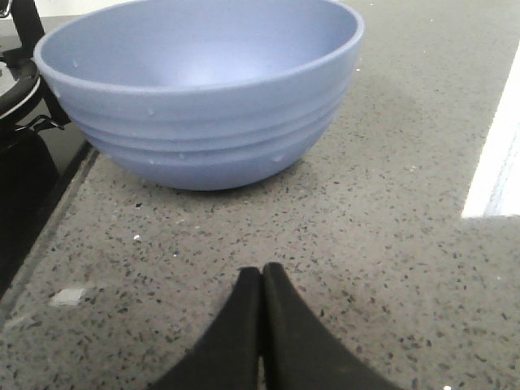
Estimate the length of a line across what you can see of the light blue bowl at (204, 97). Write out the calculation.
Physical span ≈ 11.5 cm
Edges: (56, 95), (342, 95)
Apparent span = 342 − 56 = 286 px
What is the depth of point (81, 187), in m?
0.214
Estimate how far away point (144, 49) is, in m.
0.241
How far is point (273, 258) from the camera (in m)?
0.170
